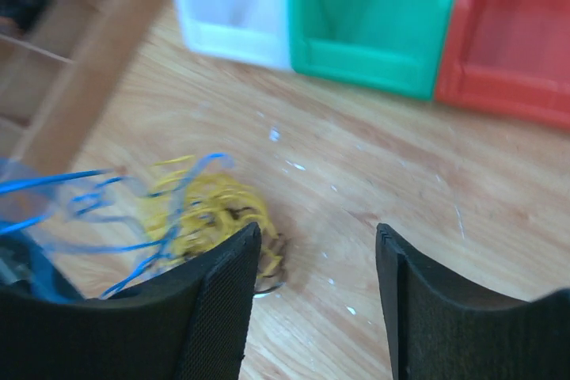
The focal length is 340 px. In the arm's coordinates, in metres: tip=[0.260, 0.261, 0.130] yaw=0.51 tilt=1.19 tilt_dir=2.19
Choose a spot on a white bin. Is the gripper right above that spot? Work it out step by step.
White bin: pixel (233, 29)
Where the gripper would land: (366, 259)
Offset right in the picture ≈ -0.104 m
Offset up in the picture ≈ 0.199 m
Picture right, in the arm's axes = (cos(yaw), sin(yaw)) = (cos(0.51), sin(0.51)) = (0.873, 0.488)
Picture up, in the arm's axes = (-sin(yaw), cos(yaw)) = (-0.488, 0.873)
Move = offset right · picture right + offset up · picture up = -0.104 · (0.873, 0.488) + 0.199 · (-0.488, 0.873) = (-0.188, 0.123) m
New position = tip + move = (0.260, 0.261) + (-0.188, 0.123) = (0.072, 0.384) m
Distance to move = √((-0.188)² + 0.123²) = 0.225 m
Lined up (within 0.02 m)? 0.225 ≥ 0.02, so no
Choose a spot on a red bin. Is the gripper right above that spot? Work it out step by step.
Red bin: pixel (558, 62)
Where the gripper would land: (366, 259)
Offset right in the picture ≈ 0.156 m
Offset up in the picture ≈ 0.144 m
Picture right, in the arm's axes = (cos(yaw), sin(yaw)) = (cos(0.51), sin(0.51)) = (0.873, 0.488)
Picture up, in the arm's axes = (-sin(yaw), cos(yaw)) = (-0.488, 0.873)
Move = offset right · picture right + offset up · picture up = 0.156 · (0.873, 0.488) + 0.144 · (-0.488, 0.873) = (0.066, 0.202) m
New position = tip + move = (0.260, 0.261) + (0.066, 0.202) = (0.326, 0.463) m
Distance to move = √(0.066² + 0.202²) = 0.213 m
Lined up (within 0.02 m)? 0.213 ≥ 0.02, so no
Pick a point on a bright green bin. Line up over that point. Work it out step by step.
Bright green bin: pixel (385, 55)
Where the gripper would land: (366, 259)
Offset right in the picture ≈ 0.028 m
Offset up in the picture ≈ 0.144 m
Picture right, in the arm's axes = (cos(yaw), sin(yaw)) = (cos(0.51), sin(0.51)) = (0.873, 0.488)
Picture up, in the arm's axes = (-sin(yaw), cos(yaw)) = (-0.488, 0.873)
Move = offset right · picture right + offset up · picture up = 0.028 · (0.873, 0.488) + 0.144 · (-0.488, 0.873) = (-0.046, 0.139) m
New position = tip + move = (0.260, 0.261) + (-0.046, 0.139) = (0.214, 0.400) m
Distance to move = √((-0.046)² + 0.139²) = 0.146 m
Lined up already (within 0.02 m)? 0.146 ≥ 0.02, so no
